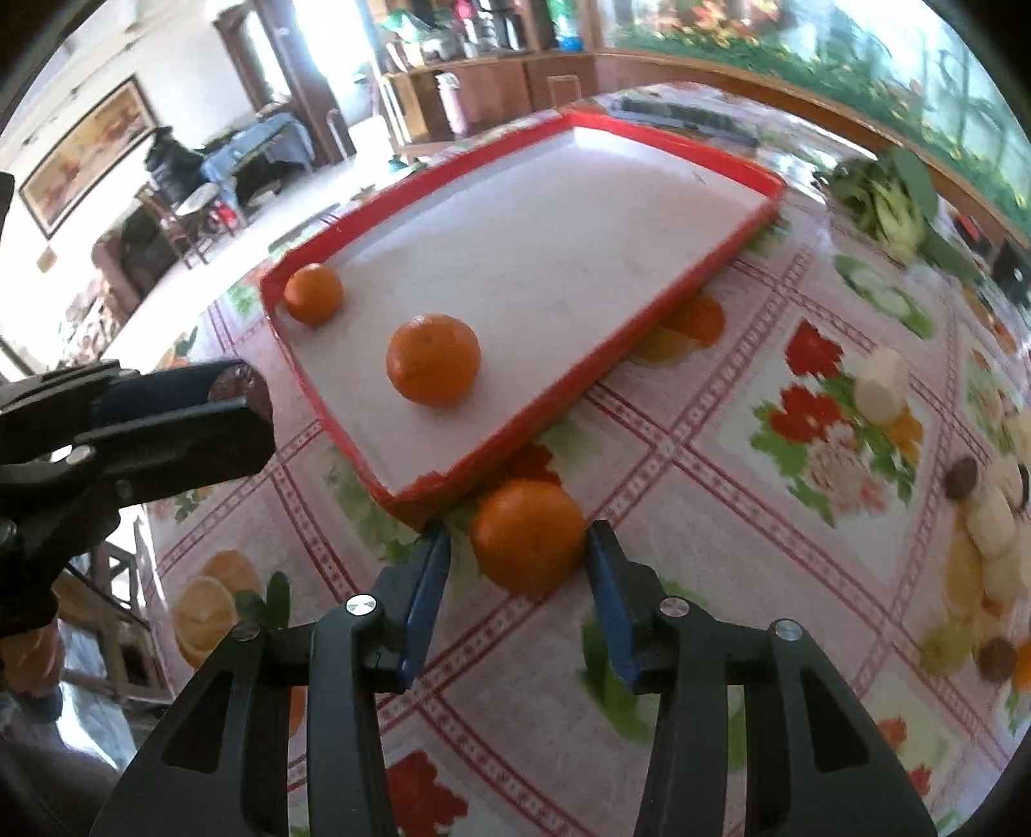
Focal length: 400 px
In this gripper camera view, is the orange at pixel (435, 353) too wide to fit between fingers that open to 2cm? Answer yes or no.
yes

Which way does the tray at pixel (560, 236) need to move relative to the camera to reach the orange at pixel (435, 353), farther or closer?
closer

